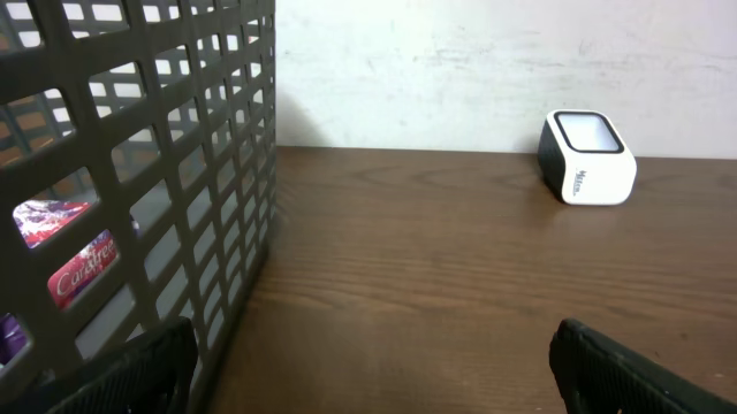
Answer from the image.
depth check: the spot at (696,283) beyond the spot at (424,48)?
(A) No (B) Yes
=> (A)
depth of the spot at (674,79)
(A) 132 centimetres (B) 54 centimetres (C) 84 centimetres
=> (B)
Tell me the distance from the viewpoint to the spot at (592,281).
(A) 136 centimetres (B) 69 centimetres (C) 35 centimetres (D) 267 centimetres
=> (C)
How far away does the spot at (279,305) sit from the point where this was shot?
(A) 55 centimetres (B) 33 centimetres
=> (B)
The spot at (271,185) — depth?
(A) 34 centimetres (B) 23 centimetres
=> (A)
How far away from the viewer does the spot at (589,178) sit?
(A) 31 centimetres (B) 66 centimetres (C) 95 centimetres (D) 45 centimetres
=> (D)
